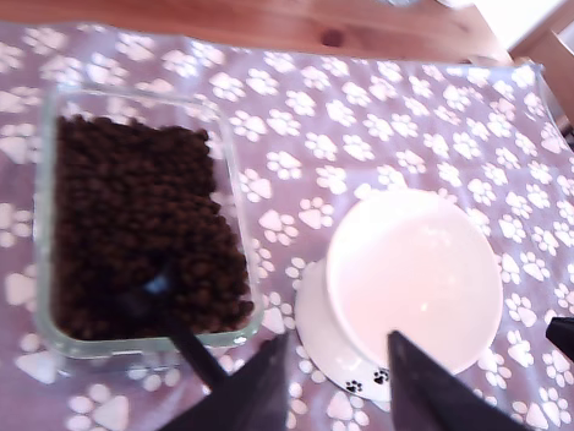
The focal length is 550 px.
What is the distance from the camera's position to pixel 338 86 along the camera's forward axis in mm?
579

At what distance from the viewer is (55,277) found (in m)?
0.327

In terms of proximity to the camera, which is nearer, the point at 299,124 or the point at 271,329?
the point at 271,329

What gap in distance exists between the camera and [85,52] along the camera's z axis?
468 millimetres

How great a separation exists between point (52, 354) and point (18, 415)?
1.44 inches

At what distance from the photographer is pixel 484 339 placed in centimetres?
36.6

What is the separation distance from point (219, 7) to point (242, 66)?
0.089 metres

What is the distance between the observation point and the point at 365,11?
2.280 ft

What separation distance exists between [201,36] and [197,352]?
1.214 ft

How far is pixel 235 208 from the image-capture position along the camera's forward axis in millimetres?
362

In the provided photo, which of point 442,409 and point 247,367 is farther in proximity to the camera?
point 247,367

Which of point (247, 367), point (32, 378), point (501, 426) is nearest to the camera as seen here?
point (501, 426)

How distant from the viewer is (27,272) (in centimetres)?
35.1

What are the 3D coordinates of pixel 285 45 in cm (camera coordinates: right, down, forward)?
(-0.1, -17.9, 59.1)

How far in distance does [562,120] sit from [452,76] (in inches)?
9.67

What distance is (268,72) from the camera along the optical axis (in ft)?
1.804

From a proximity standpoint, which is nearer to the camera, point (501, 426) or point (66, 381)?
point (501, 426)

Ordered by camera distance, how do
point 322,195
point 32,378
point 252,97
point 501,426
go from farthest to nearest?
point 252,97 → point 322,195 → point 32,378 → point 501,426

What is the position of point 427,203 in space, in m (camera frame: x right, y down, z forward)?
(0.101, -0.008, 0.394)

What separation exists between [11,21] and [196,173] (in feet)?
0.706

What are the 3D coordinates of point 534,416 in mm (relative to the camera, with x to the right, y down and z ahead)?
(196, 159, 426)

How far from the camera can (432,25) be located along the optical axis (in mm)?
744
